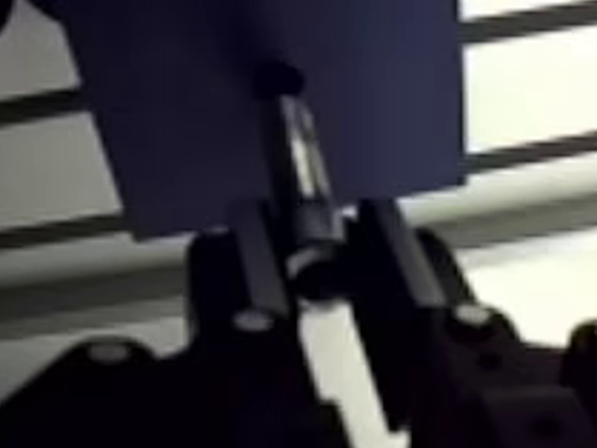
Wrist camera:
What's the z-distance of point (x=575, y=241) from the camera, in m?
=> Estimated at 0.351 m.
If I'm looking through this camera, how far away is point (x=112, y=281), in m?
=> 0.353 m, roughly.
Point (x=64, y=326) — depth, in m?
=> Looks like 0.347 m.
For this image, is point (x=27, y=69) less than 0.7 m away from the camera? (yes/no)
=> yes
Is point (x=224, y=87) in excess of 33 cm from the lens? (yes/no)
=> no
